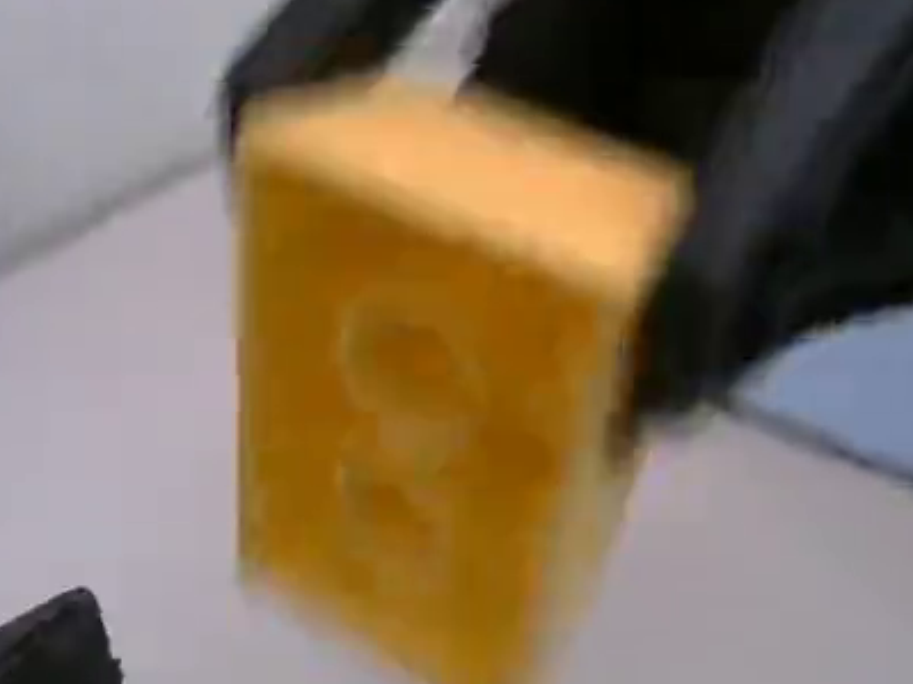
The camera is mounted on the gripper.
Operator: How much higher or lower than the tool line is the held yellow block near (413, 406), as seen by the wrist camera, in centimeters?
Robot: up 3.9 centimetres
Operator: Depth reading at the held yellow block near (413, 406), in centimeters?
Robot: roughly 6.2 centimetres
